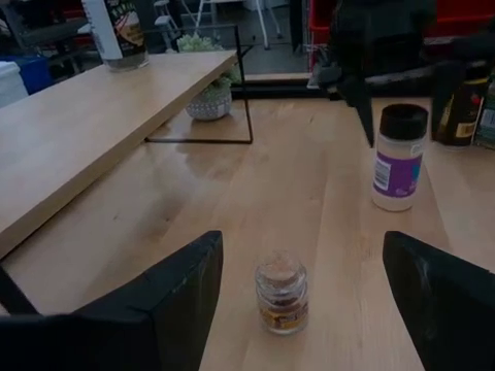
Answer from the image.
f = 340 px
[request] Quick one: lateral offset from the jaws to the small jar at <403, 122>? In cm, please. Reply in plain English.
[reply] 11.5 centimeters to the right to line up with the small jar at <403, 122>.
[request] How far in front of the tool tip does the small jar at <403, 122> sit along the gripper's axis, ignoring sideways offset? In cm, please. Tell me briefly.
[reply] About 23.2 centimeters.
